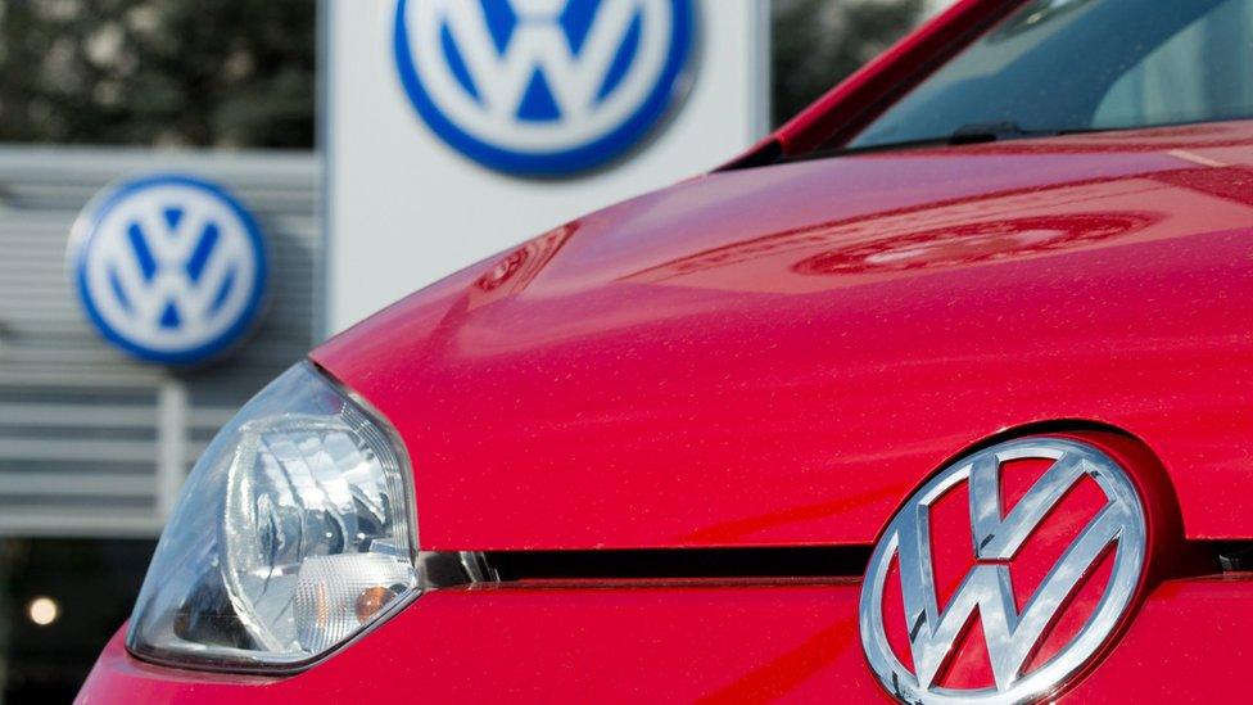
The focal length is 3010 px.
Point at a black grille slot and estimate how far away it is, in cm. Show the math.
Pixel: (686, 565)
Edges: (489, 565), (867, 561)
Apparent span = sqrt((867 - 489)**2 + (565 - 561)**2) = 378 px
Physical span ~ 34.0 cm
Depth = focal length * physical span / apparent span = 3010 * 34.0 / 378 = 270.7 cm
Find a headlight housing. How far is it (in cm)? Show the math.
Pixel: (284, 536)
Edges: (171, 661), (381, 425)
Apparent span = sqrt((381 - 171)**2 + (661 - 425)**2) = 316 px
Physical span ~ 30.9 cm
Depth = focal length * physical span / apparent span = 3010 * 30.9 / 316 = 294.3 cm
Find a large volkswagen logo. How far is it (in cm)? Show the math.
Pixel: (994, 582)
Edges: (876, 674), (1127, 479)
Apparent span = sqrt((1127 - 876)**2 + (674 - 479)**2) = 318 px
Physical span ~ 26.7 cm
Depth = focal length * physical span / apparent span = 3010 * 26.7 / 318 = 252.7 cm
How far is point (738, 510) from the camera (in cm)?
268.4
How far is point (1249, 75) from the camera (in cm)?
372.9
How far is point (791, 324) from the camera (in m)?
2.813
